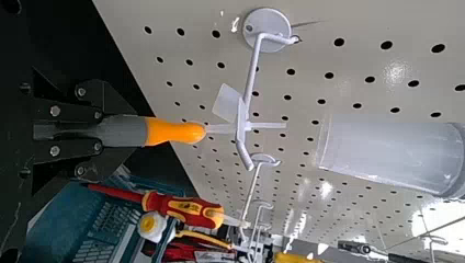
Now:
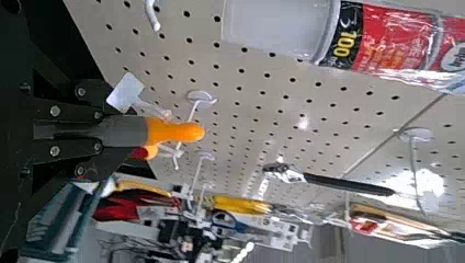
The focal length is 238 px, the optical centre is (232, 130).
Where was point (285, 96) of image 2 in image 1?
hidden
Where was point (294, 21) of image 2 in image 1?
[415, 161]
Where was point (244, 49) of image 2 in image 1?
[315, 122]
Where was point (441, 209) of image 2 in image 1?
out of view
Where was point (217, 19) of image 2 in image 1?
[287, 96]
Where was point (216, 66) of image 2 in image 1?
[282, 134]
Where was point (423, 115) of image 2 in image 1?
out of view
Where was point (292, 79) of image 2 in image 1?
hidden
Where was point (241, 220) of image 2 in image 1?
out of view
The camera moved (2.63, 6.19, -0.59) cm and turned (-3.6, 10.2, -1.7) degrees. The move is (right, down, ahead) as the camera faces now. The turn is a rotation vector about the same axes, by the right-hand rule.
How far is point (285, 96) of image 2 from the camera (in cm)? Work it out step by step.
In image 1: hidden, so can't triangulate
Estimated depth ≈ 29.1 cm
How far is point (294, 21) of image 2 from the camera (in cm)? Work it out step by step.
In image 1: (415, 161)
Lens distortion: small
Corrected for the turn = (415, 161) rotated by (3.6, -10.2, 1.7) degrees = (354, 148)
Shift in y = 148 - 21 = 127 px
Pixels from centre = 148 - 130 = 18 px
Depth = (focal length * move down - pixels from centre * move ahead) / shift = (238 * 6.19 - 18 * (-0.59)) / 127 = (1473.22 - (-10.62)) / 127 = 1483.84 / 127 = 11.7 cm
